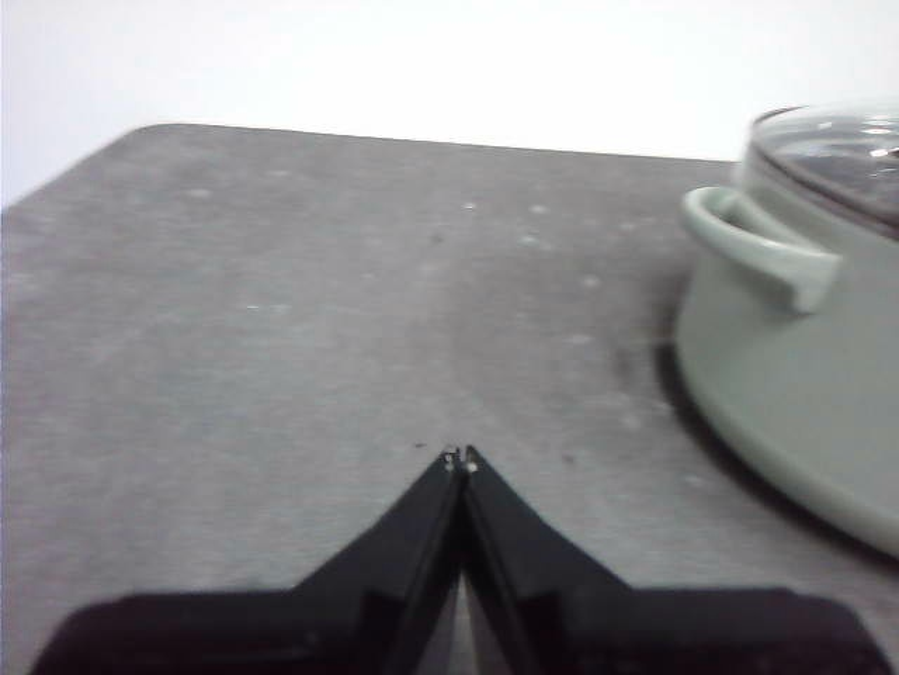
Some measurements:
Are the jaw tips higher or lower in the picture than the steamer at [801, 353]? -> lower
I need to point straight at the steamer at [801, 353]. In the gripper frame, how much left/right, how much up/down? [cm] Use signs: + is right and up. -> [+13.3, -2.1]
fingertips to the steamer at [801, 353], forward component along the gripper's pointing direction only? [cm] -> 11.8
